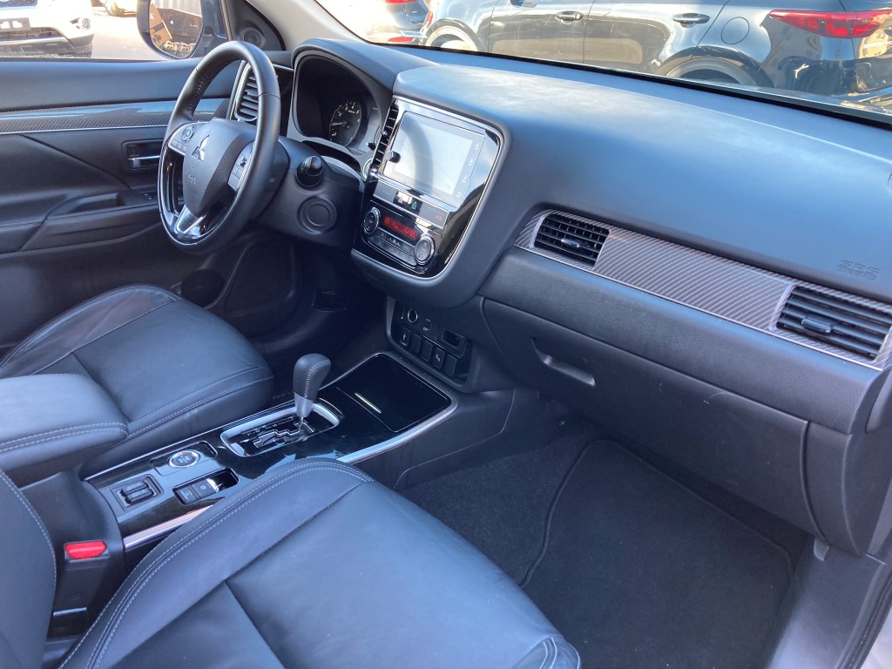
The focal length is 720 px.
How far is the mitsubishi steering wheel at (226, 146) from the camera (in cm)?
124.7
